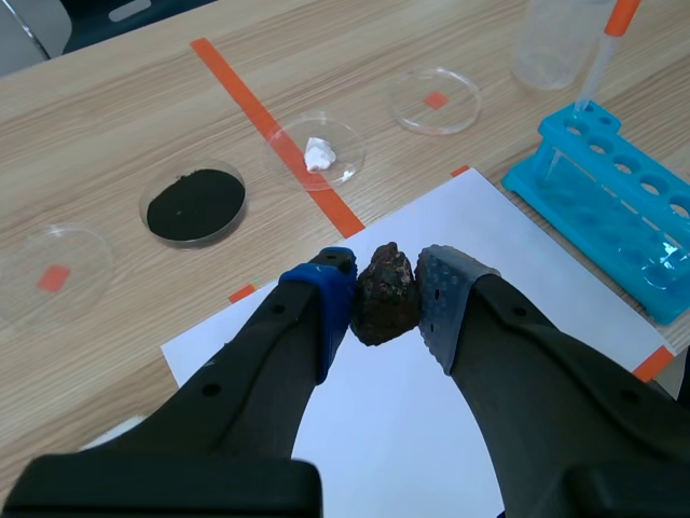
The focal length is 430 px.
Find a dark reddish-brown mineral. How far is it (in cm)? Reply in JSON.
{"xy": [385, 295], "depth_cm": 13.1}
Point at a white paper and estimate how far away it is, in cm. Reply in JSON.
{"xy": [377, 433], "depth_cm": 26.8}
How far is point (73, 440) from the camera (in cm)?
26.7
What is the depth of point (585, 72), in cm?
44.5
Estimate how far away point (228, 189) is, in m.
0.365
